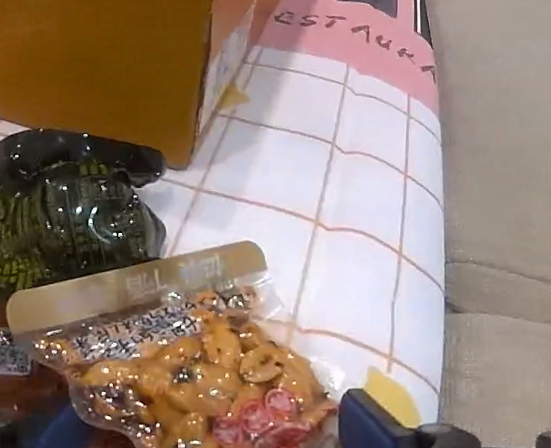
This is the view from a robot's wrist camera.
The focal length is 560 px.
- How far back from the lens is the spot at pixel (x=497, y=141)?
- 309 millimeters.
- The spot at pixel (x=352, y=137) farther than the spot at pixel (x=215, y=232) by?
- 54 millimeters.
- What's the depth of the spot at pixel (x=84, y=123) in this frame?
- 213 millimeters.
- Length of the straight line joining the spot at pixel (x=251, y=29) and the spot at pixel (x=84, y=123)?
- 97 millimeters.
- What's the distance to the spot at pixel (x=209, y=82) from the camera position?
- 199 millimeters.
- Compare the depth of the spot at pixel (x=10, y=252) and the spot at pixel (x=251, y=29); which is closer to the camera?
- The spot at pixel (x=10, y=252).
